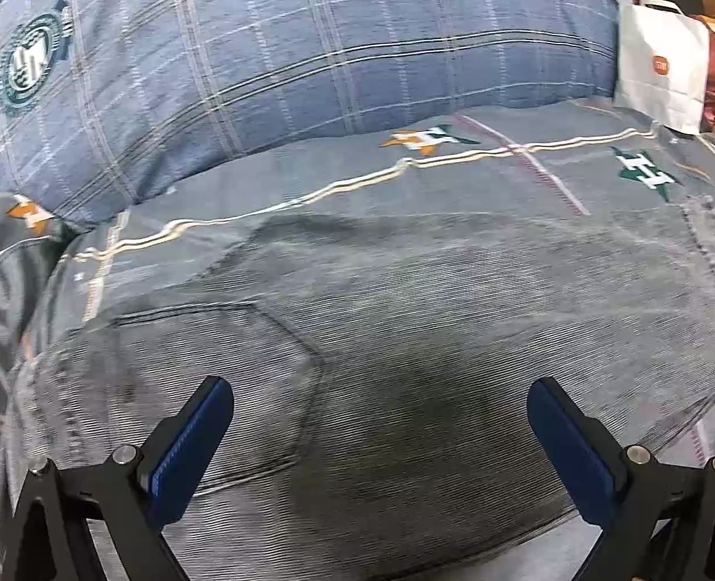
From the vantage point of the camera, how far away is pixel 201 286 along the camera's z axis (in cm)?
19.9

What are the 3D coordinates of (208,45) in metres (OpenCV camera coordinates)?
(-0.176, -0.279, 0.309)

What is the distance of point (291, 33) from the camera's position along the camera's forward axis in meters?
0.329

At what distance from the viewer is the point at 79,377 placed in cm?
15.0

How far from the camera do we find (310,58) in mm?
355

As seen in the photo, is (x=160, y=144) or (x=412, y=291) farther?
(x=160, y=144)

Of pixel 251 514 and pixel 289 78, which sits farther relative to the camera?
pixel 289 78

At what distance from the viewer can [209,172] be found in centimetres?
35.8

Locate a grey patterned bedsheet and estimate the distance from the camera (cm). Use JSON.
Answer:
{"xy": [521, 161], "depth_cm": 30.1}

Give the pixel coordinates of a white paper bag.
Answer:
(659, 63)

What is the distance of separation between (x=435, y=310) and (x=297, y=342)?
0.075 meters

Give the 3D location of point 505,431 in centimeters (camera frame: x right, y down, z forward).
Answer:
(7.0, 6.8, 14.9)

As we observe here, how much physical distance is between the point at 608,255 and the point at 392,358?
16.5 centimetres

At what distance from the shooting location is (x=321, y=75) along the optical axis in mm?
372

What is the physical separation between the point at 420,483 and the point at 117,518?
128 millimetres

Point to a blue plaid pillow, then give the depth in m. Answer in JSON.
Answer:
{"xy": [292, 29], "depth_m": 0.326}

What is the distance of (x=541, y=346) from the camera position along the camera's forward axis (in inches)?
6.73

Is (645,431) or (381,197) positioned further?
(381,197)

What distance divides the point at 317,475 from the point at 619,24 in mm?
749

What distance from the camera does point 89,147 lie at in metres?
0.321
